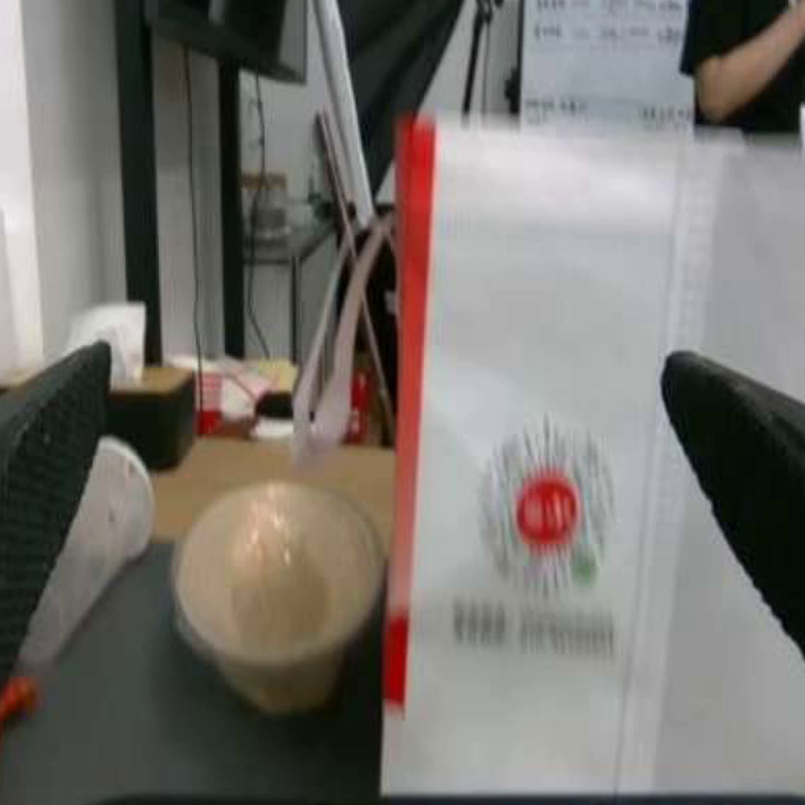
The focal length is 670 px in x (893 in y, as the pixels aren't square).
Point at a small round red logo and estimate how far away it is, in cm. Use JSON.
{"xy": [547, 501], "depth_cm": 22.9}
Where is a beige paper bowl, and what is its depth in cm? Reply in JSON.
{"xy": [280, 566], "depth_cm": 55.4}
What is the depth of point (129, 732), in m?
0.440
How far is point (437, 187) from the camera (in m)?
0.215
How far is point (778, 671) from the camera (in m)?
0.220
